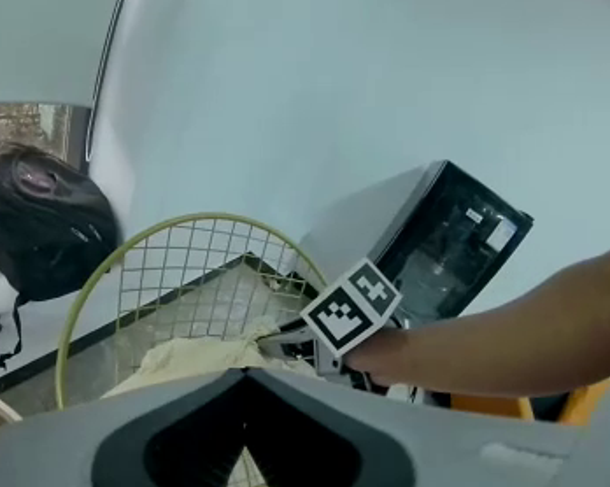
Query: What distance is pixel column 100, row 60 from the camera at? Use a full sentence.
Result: From the lens, pixel column 100, row 60 is about 17 in away.
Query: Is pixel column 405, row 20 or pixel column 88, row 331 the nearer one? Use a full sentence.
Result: Between pixel column 405, row 20 and pixel column 88, row 331, the lens is nearest to pixel column 88, row 331.
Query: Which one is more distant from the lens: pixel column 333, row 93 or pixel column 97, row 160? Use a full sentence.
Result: Given pixel column 333, row 93 and pixel column 97, row 160, the farther one from the lens is pixel column 333, row 93.
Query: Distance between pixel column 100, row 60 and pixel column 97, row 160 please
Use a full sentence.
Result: The distance from pixel column 100, row 60 to pixel column 97, row 160 is 11 in.
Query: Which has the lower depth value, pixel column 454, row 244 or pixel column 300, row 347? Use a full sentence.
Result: Of pixel column 454, row 244 and pixel column 300, row 347, nearest the camera position is pixel column 300, row 347.
